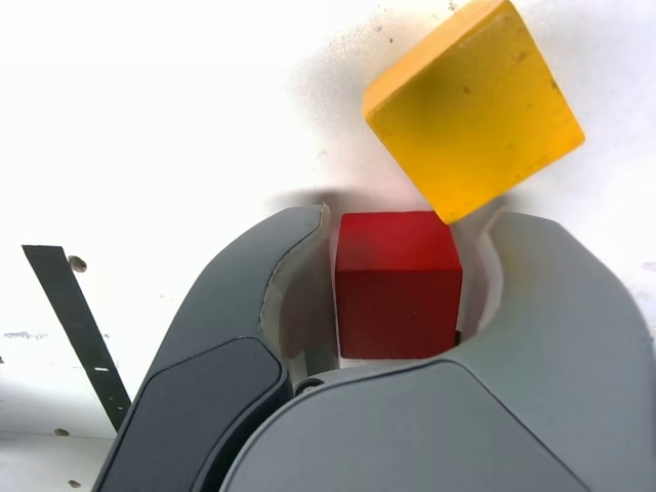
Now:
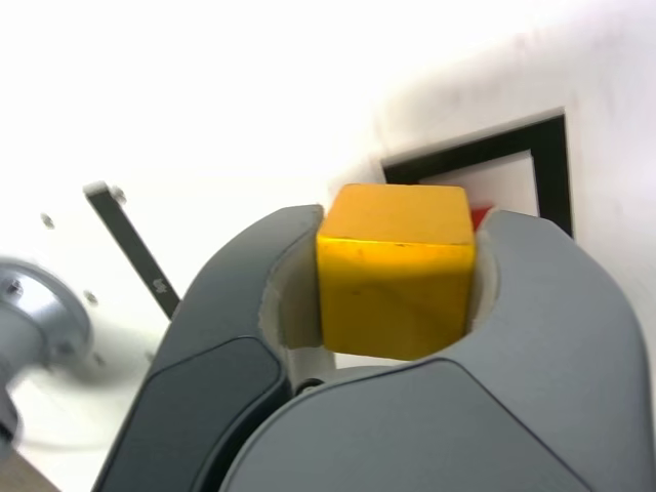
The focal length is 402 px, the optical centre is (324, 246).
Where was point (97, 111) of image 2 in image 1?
[78, 159]
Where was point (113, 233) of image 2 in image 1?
[53, 299]
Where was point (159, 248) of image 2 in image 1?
[115, 332]
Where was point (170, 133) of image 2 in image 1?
[180, 219]
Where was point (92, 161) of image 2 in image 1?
[49, 214]
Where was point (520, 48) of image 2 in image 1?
[644, 270]
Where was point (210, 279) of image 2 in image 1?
on the gripper
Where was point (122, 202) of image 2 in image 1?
[77, 269]
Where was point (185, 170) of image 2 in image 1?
[184, 264]
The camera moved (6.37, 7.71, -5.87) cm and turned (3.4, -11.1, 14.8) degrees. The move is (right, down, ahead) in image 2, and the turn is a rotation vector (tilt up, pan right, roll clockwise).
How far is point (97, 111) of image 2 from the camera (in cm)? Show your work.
Match in image 1: (78, 159)
Lens distortion: small
Corrected for the turn = (78, 159) rotated by (-3.4, 11.1, -14.8) degrees = (166, 240)
Shift in y = 240 - 111 = 129 px
Pixels from centre = 240 - 246 = -6 px
Depth = (focal length * move down - pixels from centre * move ahead) / shift = (402 * 7.71 - (-6) * (-5.87)) / 129 = (3099.42 - 35.22) / 129 = 3064.2 / 129 = 23.8 cm
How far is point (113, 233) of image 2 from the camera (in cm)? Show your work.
Match in image 1: (53, 299)
Lens distortion: small
Corrected for the turn = (53, 299) rotated by (-3.4, 11.1, -14.8) degrees = (174, 370)
Shift in y = 370 - 233 = 137 px
Pixels from centre = 370 - 246 = 124 px
Depth = (focal length * move down - pixels from centre * move ahead) / shift = (402 * 7.71 - 124 * (-5.87)) / 137 = (3099.42 - (-727.88)) / 137 = 3827.3 / 137 = 27.9 cm
